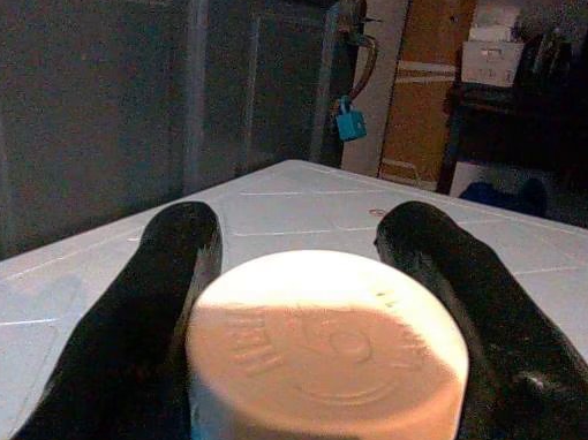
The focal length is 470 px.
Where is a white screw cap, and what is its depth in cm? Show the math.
Position in the image: (325, 351)
Edges: (188, 362), (468, 362)
Size in pixels = 468 - 188 = 280 px
True size ≈ 3.7 cm
Distance = focal length × true size / size in pixels = 470 × 3.7 / 280 = 6.2 cm
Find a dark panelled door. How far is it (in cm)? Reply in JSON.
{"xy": [70, 95], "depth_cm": 37.2}
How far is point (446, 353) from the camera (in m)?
0.06
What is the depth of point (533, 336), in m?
0.06
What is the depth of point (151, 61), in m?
0.44
